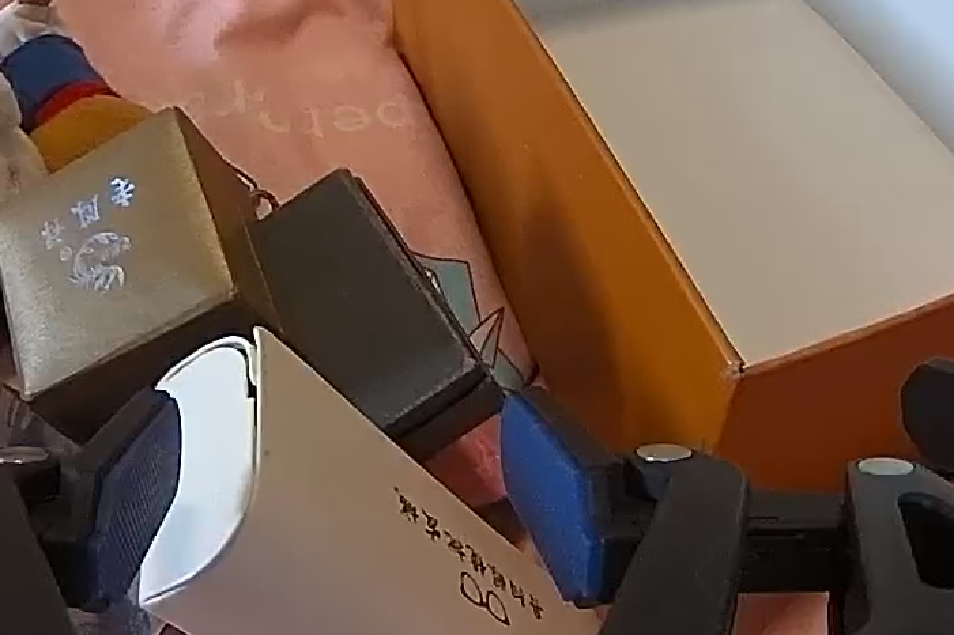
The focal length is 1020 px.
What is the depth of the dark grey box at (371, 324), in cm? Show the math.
True size ≈ 7.8 cm
Opposite edges: (281, 206), (458, 438)
Size in pixels = √((458 - 281)² + (438 - 206)²) = 292 px
Distance from the camera = focal length × true size / size in pixels = 1020 × 7.8 / 292 = 27.2 cm
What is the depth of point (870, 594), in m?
0.069
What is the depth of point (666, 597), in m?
0.074
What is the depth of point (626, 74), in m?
0.444
